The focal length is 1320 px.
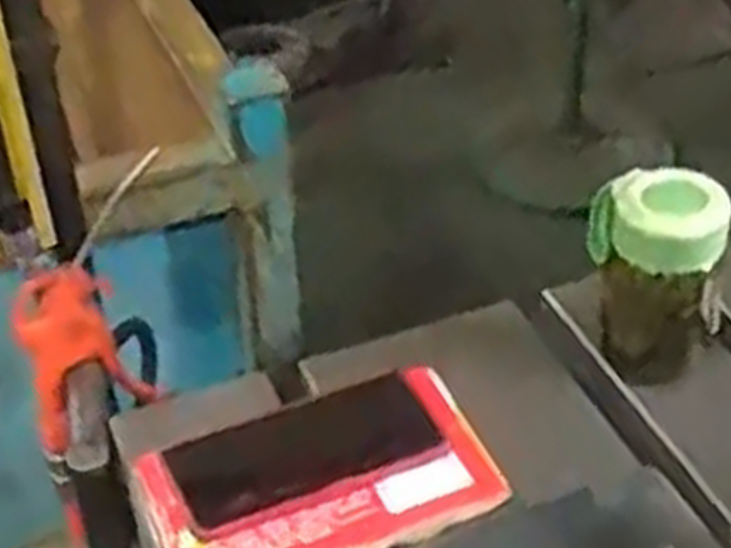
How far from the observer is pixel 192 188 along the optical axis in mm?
1079

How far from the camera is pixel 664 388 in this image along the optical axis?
87.1 cm

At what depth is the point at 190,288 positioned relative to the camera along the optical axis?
3.755 feet

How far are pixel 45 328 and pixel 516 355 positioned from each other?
1.019 feet

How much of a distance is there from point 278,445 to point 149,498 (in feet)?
0.306

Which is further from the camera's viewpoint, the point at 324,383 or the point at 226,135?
the point at 226,135

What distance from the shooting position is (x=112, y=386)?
90.3 cm

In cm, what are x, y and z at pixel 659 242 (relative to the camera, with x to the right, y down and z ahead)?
(17.4, -1.9, 79.7)

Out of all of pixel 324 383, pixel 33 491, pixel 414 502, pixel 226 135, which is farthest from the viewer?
pixel 33 491

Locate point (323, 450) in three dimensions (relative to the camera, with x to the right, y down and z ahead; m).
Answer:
(-0.027, 0.113, 0.840)

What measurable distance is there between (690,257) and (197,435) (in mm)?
322

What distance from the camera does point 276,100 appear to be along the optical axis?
1.056 meters

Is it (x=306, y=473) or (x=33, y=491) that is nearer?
(x=306, y=473)

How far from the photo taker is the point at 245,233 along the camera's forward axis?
3.698ft

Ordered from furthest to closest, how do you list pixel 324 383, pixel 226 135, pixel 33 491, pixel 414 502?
pixel 33 491
pixel 226 135
pixel 324 383
pixel 414 502

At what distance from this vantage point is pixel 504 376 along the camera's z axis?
0.874 meters

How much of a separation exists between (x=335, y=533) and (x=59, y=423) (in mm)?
251

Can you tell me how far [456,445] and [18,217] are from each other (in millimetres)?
317

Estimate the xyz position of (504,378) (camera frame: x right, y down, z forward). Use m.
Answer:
(0.091, 0.069, 0.874)

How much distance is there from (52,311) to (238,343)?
353mm

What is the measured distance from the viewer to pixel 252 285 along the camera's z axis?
116.0 cm

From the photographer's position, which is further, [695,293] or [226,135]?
[226,135]

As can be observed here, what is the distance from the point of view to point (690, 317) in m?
0.836
